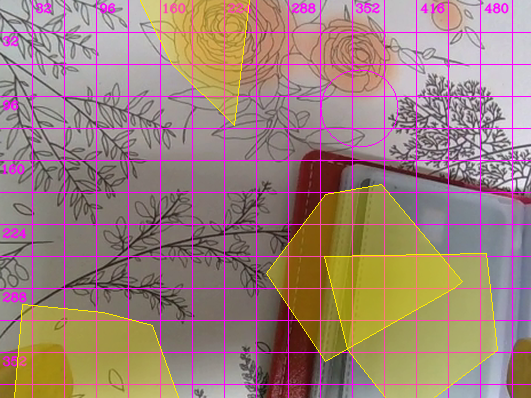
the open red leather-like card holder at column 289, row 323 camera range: 5 inches.
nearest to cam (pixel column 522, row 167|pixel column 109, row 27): Pixel column 109, row 27.
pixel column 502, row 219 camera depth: 6 inches.
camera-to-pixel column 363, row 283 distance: 6 inches.
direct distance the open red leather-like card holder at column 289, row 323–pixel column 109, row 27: 4 inches.
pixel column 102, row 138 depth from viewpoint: 5 inches.
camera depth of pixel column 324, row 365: 5 inches.
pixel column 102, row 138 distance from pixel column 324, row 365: 4 inches.
